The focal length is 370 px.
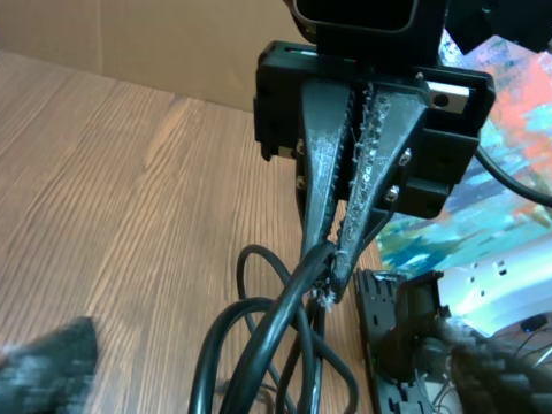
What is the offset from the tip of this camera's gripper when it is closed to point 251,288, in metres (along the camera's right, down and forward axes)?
(-0.035, 0.082, 0.441)

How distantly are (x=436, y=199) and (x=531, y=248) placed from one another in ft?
0.720

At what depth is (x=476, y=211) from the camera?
3.538 ft

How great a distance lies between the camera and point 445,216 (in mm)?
1098

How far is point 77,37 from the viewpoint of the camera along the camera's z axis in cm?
74.4

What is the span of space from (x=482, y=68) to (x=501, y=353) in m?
0.882

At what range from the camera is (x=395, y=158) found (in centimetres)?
13.6

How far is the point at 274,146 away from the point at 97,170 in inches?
19.88

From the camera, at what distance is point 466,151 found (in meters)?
0.169

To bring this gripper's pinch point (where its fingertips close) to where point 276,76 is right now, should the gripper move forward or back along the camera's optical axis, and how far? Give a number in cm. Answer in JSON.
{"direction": "forward", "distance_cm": 6.5}

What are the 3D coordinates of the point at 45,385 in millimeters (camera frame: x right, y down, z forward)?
(-45, 35, 72)

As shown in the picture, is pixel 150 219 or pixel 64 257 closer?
pixel 64 257

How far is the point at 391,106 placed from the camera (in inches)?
5.64

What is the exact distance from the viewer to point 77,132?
2.162 ft

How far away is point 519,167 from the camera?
0.964 metres

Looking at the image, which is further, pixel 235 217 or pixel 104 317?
pixel 235 217

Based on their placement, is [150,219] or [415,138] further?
[150,219]

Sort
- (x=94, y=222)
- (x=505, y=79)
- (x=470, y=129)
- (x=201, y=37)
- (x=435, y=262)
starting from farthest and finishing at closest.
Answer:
(x=435, y=262), (x=505, y=79), (x=201, y=37), (x=94, y=222), (x=470, y=129)

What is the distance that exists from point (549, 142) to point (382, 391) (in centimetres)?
81.1

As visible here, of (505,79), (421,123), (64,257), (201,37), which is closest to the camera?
(421,123)

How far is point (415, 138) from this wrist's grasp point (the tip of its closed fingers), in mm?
96

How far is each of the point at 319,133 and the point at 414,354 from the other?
0.332m

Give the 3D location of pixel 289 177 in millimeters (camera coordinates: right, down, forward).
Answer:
(26, -58, 733)

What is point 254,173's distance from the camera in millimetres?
713

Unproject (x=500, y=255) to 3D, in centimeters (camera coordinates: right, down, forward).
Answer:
(21.5, 4.7, 35.3)

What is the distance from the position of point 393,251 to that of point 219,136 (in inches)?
29.06

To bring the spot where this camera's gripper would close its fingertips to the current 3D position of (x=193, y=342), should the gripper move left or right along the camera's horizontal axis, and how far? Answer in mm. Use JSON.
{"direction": "left", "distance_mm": 102}
